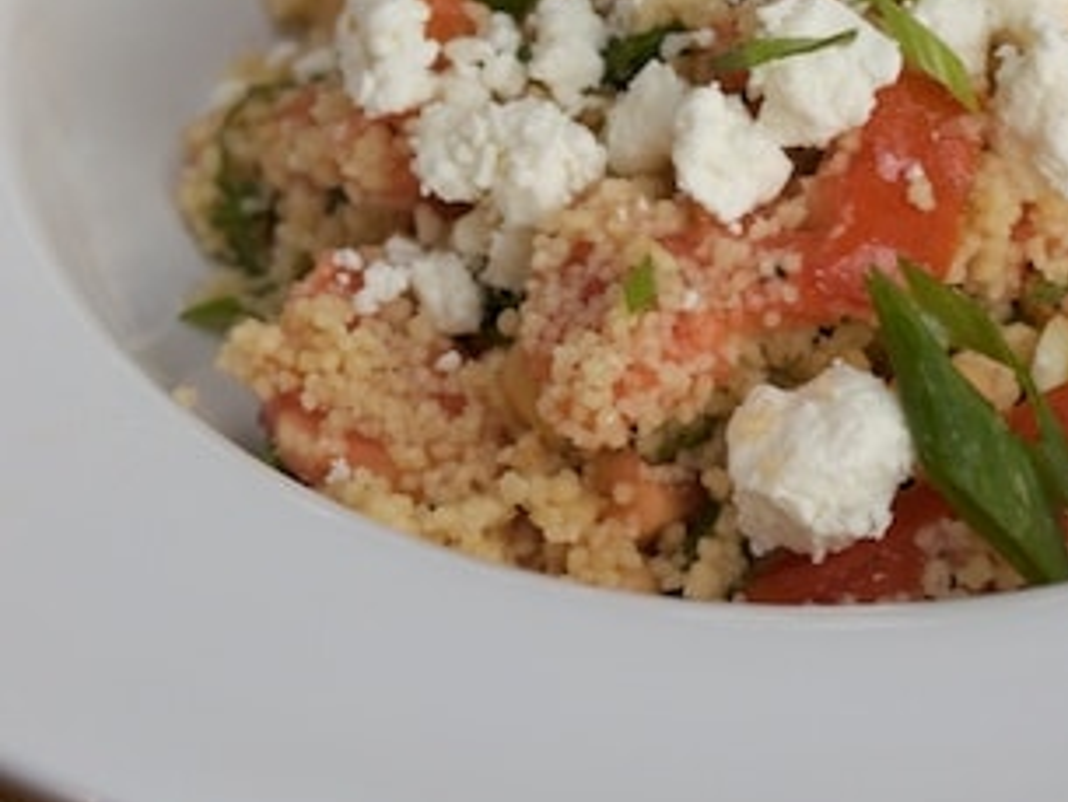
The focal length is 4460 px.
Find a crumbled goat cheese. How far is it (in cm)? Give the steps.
Pixel: (817, 460)
Opposite edges: (744, 534), (887, 390)
Size in pixels = √((887 - 744)² + (534 - 390)²) = 203 px
Physical size ≈ 2.1 cm
Distance from the camera = focal length × physical size / size in pixels = 4460 × 2.1 / 203 = 46.1 cm
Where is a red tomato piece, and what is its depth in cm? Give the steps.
Pixel: (891, 194)
Opposite edges: (821, 313), (950, 96)
Size in pixels = √((950 - 821)² + (313 - 96)²) = 252 px
Physical size ≈ 2.6 cm
Distance from the camera = focal length × physical size / size in pixels = 4460 × 2.6 / 252 = 46.0 cm
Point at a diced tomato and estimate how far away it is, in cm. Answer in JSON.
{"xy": [926, 506], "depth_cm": 46.3}
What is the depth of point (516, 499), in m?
0.463
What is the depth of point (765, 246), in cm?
46.6
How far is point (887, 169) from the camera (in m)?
0.466
